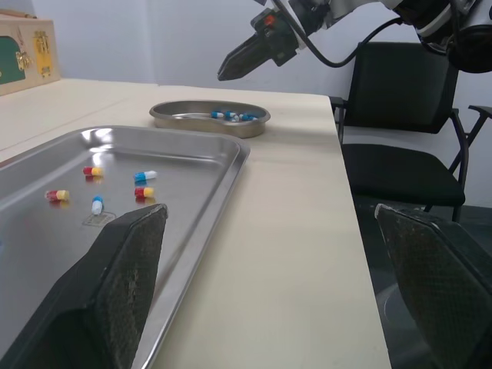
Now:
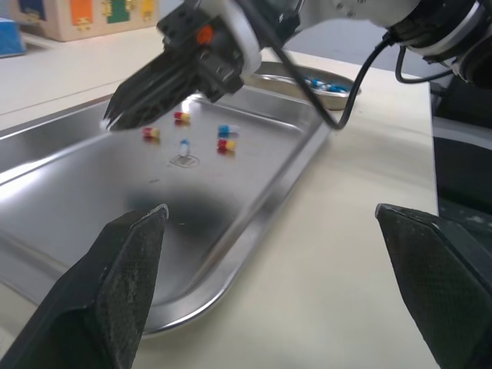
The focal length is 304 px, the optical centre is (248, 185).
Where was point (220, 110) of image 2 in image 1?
[134, 157]
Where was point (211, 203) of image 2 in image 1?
hidden
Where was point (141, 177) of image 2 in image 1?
[48, 248]
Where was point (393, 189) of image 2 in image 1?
[315, 202]
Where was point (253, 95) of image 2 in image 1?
[167, 137]
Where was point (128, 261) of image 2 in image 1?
on the gripper
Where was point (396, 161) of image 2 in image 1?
[313, 175]
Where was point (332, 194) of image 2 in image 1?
[258, 220]
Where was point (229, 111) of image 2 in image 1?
[144, 156]
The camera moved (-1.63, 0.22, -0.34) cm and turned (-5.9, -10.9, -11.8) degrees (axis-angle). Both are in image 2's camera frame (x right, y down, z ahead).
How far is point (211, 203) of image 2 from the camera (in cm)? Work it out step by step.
Same point in image 1: hidden, so can't triangulate
Estimated depth ≈ 21.6 cm
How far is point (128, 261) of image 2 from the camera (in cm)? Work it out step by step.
Same point in image 1: it moves with the camera, so can't triangulate
Estimated depth ≈ 6.9 cm
